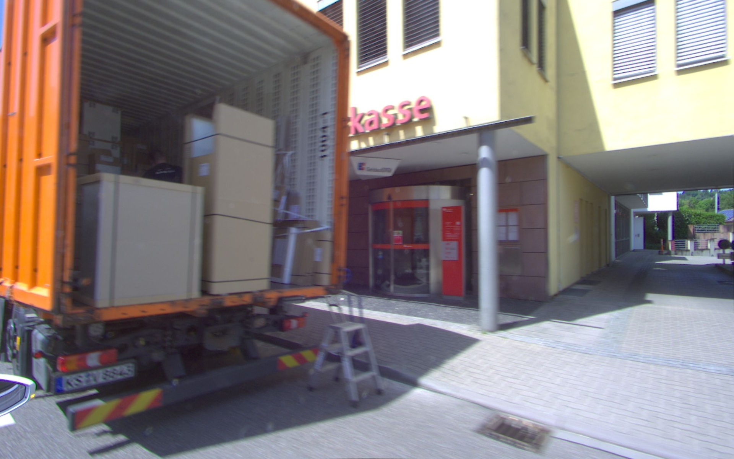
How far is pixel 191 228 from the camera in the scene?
3.07 meters

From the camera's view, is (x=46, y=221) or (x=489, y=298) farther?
(x=489, y=298)

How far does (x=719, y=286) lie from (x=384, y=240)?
30.3ft

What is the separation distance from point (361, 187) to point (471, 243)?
144 inches

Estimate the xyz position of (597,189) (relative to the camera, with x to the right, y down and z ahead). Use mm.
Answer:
(8363, -1644, 13625)

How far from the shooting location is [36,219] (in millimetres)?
2613

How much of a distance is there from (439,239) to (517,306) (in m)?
2.18

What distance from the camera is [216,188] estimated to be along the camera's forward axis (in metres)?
3.25

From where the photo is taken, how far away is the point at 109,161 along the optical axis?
588 centimetres

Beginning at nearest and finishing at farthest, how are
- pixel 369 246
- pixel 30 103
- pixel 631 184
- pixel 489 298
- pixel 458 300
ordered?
1. pixel 30 103
2. pixel 489 298
3. pixel 458 300
4. pixel 369 246
5. pixel 631 184

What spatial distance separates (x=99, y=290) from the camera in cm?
258

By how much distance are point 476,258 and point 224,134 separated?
22.7 ft

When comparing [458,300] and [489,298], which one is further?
[458,300]

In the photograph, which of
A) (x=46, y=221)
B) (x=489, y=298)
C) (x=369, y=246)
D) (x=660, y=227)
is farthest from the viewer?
(x=660, y=227)

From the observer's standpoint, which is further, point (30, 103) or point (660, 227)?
point (660, 227)

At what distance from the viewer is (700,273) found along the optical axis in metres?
13.7

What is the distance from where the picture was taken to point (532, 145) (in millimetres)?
7060

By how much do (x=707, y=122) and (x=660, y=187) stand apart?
9053 mm

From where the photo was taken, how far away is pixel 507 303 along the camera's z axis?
8.12 meters

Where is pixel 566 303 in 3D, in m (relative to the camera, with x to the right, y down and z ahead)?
(4.20, 1.36, 7.93)

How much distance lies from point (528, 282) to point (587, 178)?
18.2 feet

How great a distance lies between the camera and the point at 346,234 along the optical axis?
4.42 meters

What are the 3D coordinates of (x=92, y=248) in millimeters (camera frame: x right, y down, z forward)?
(-2293, 92, 3134)
